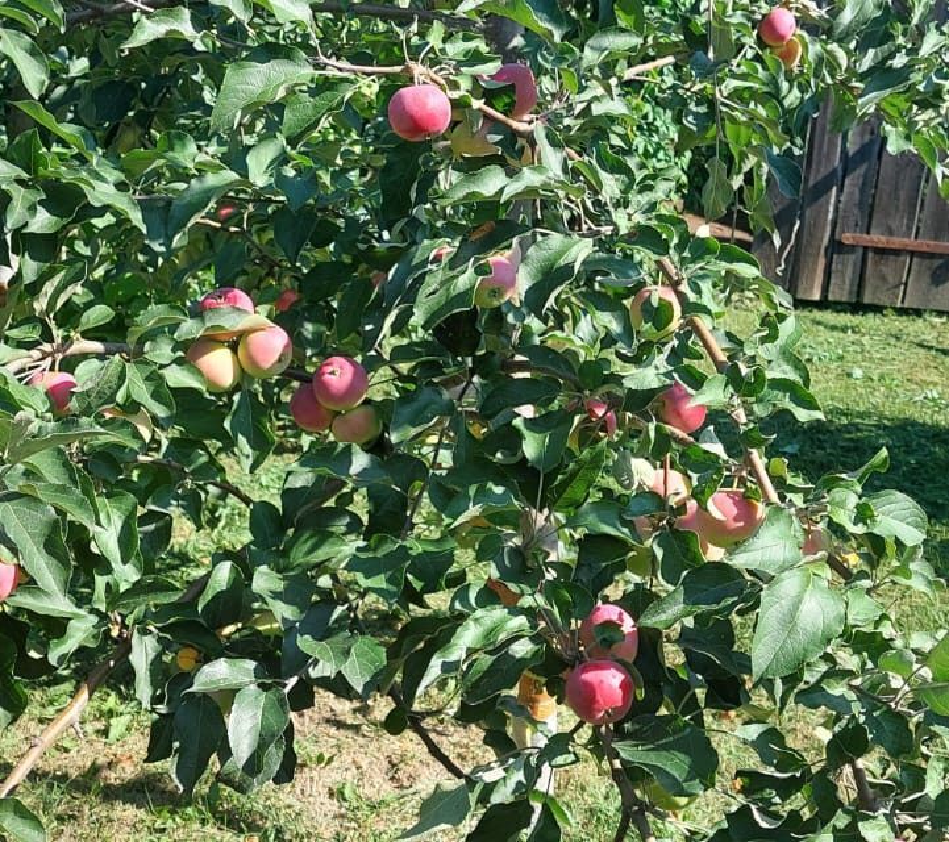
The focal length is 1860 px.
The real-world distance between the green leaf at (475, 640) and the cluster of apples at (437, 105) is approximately 0.44m.
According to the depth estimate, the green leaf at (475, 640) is 1.49m from the camera.
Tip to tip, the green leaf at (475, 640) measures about 0.11m.
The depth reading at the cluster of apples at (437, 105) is 1.53m.
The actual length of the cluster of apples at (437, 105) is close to 0.13m.
